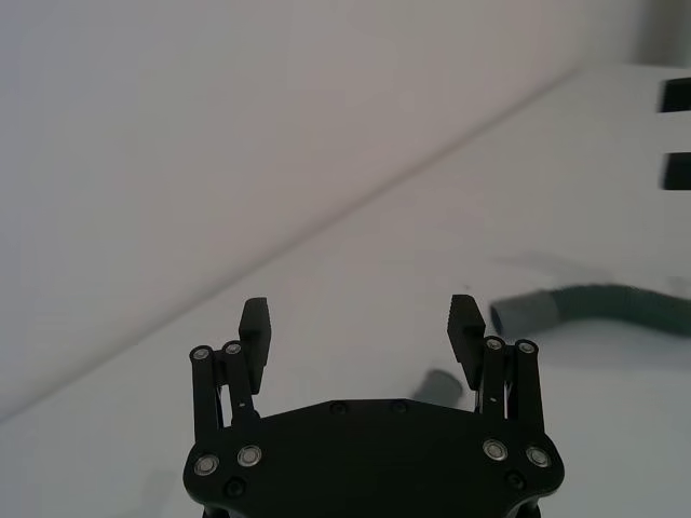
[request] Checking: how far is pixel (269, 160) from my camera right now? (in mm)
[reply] 373mm
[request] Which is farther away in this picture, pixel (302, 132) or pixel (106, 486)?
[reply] pixel (302, 132)
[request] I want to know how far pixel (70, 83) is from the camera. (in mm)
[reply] 255mm
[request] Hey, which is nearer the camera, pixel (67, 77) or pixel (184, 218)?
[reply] pixel (67, 77)
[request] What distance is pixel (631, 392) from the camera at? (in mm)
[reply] 256mm
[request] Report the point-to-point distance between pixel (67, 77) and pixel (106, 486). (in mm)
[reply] 245mm
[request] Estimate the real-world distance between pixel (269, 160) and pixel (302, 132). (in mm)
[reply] 41mm
